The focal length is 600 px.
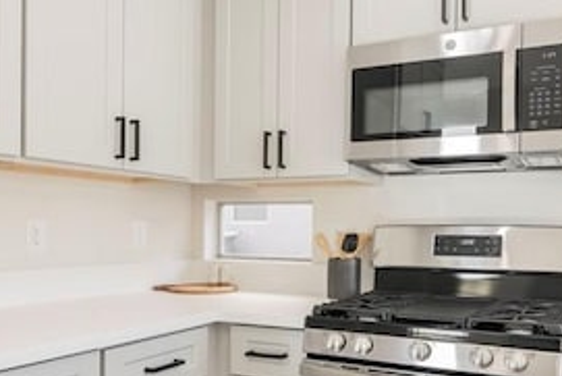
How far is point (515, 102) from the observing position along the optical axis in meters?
1.84

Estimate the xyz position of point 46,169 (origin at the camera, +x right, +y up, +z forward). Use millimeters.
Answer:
(-790, 54, 2120)

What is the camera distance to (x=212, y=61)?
2.54 m

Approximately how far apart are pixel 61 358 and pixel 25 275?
712mm

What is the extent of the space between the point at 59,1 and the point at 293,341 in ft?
4.20

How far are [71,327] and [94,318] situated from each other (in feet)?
0.48

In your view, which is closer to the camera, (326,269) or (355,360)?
(355,360)

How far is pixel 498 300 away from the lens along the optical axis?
1997 mm

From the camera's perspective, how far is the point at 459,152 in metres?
1.91

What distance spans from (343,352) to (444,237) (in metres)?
0.66

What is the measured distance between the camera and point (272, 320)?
1.94 metres

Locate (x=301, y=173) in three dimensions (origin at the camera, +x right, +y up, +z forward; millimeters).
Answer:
(84, 47, 2259)

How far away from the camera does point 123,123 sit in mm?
2143

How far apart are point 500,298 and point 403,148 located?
24.5 inches

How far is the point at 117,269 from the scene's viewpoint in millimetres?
2464

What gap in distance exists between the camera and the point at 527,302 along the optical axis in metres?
1.93

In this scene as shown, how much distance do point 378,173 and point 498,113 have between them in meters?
0.61

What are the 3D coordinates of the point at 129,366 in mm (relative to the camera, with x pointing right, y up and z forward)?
(-427, -513, 1705)

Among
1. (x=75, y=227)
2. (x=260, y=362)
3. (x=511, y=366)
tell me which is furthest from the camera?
(x=75, y=227)

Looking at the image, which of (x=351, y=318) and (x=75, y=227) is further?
(x=75, y=227)

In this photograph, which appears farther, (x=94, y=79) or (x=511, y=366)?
(x=94, y=79)

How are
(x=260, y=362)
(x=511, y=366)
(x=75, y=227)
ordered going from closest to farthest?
(x=511, y=366)
(x=260, y=362)
(x=75, y=227)

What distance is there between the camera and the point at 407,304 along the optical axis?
1964mm
